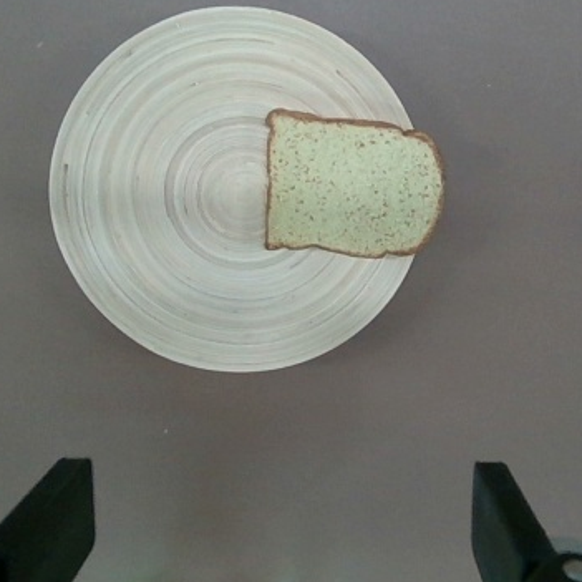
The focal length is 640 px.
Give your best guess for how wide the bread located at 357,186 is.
I'd say 14.0 cm.

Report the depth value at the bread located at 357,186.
I'd say 51.3 cm.

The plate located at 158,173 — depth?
That's 53.5 cm.

